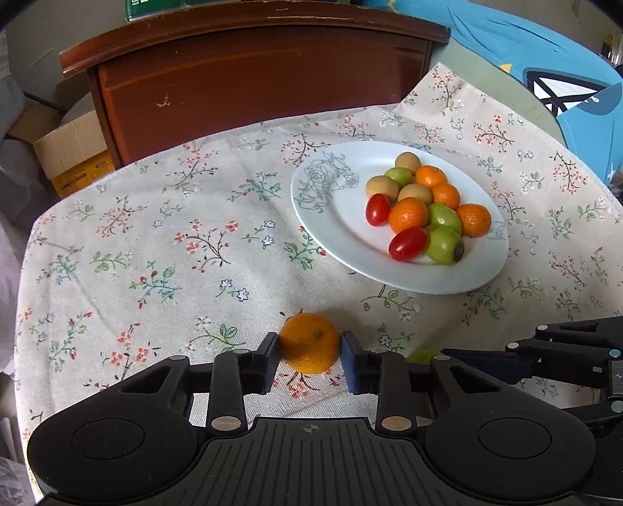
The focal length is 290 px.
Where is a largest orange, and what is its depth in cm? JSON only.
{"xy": [308, 338], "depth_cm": 14.0}
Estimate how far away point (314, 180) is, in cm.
25.4
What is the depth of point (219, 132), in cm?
30.1
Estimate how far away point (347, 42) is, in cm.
27.5
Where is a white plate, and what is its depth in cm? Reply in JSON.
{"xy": [327, 190], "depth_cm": 25.4}
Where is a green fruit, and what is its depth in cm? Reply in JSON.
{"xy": [446, 246], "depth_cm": 19.3}
